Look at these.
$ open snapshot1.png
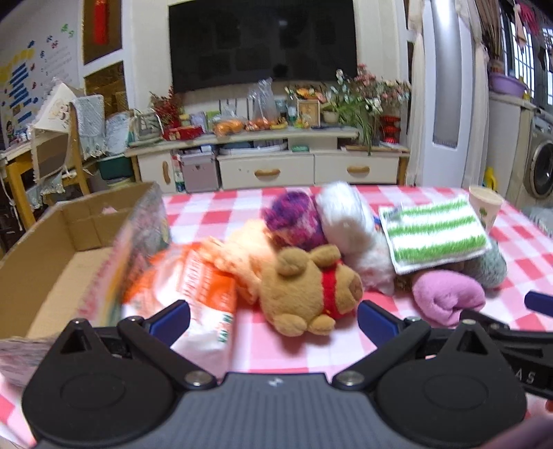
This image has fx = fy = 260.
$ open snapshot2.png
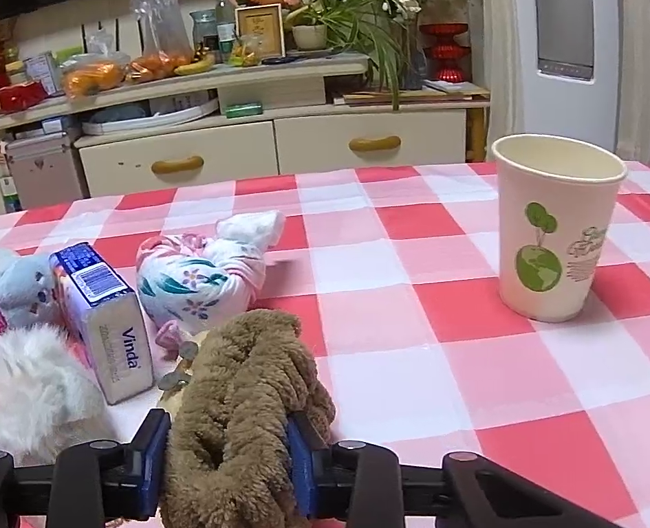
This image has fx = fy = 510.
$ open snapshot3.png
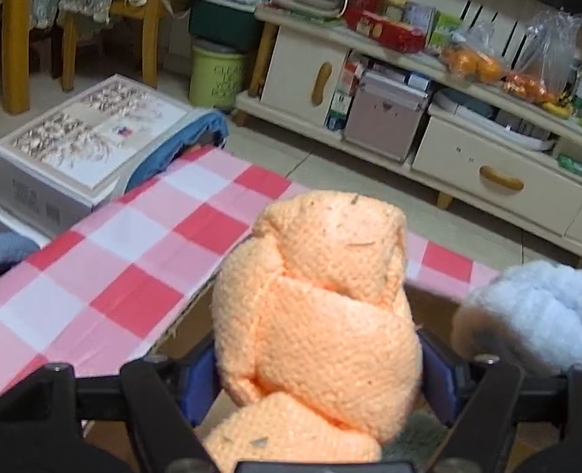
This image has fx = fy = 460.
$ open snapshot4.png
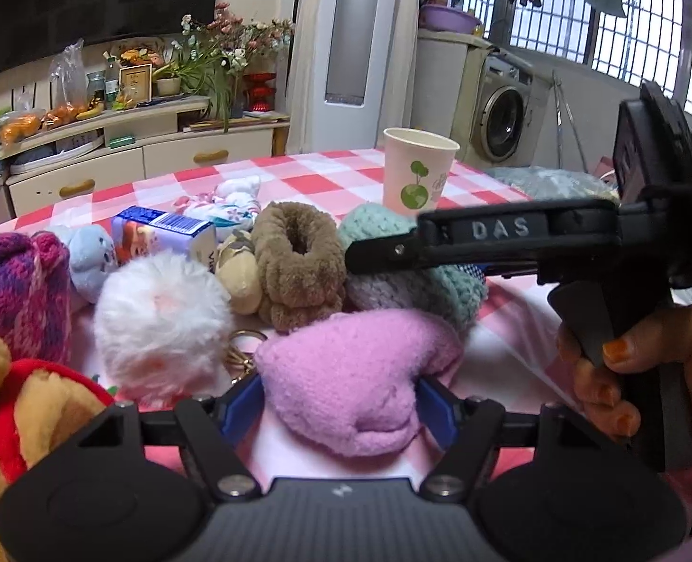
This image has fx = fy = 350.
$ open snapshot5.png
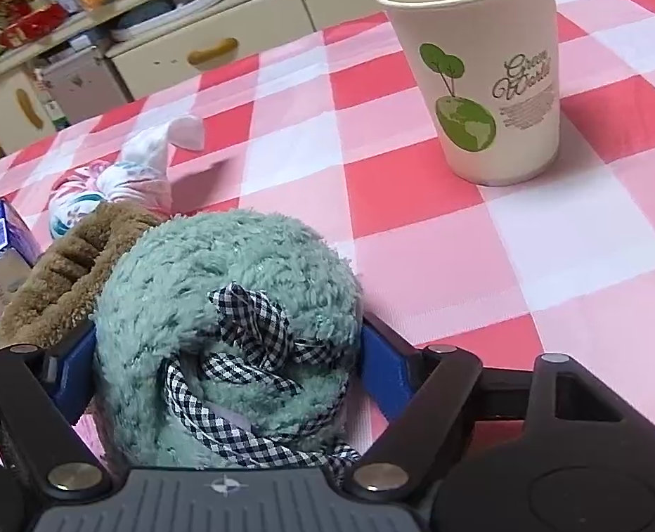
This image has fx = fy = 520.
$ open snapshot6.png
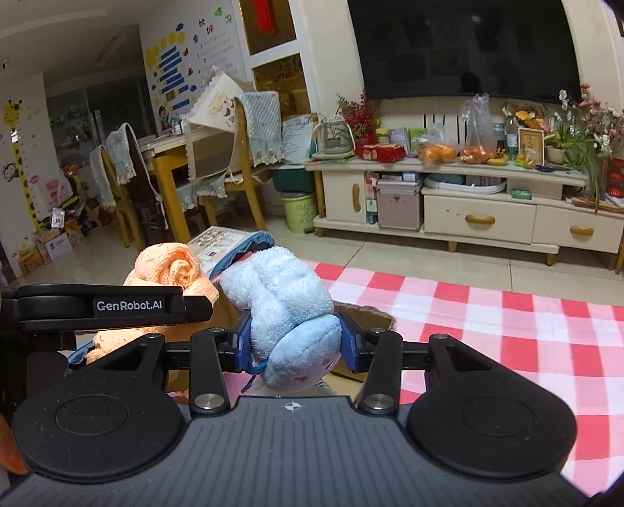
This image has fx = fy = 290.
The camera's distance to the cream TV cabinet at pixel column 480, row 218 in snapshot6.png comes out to 109.9 centimetres.
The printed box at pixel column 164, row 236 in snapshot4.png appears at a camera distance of 17.0 centimetres.
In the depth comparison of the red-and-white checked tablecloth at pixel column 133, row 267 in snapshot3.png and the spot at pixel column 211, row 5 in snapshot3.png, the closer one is the red-and-white checked tablecloth at pixel column 133, row 267 in snapshot3.png.
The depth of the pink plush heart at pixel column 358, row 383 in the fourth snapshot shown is 11.4 centimetres.
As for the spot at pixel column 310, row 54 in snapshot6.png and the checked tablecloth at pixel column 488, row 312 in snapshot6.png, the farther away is the spot at pixel column 310, row 54 in snapshot6.png.
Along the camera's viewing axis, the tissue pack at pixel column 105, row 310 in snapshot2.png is 18.7 centimetres out.
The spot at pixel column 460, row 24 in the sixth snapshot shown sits 91.3 centimetres from the camera.
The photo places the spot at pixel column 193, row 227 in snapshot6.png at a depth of 163.7 centimetres.
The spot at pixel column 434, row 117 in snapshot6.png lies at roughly 128.3 centimetres from the camera.
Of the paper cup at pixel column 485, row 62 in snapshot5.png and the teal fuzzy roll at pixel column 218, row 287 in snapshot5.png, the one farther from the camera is the paper cup.
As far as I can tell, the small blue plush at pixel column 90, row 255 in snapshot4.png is 16.5 centimetres from the camera.
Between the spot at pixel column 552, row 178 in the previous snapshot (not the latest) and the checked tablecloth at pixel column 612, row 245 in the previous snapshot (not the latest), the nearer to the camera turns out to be the checked tablecloth at pixel column 612, row 245 in the previous snapshot (not the latest).
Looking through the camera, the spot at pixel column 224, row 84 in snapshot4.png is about 116.8 centimetres away.
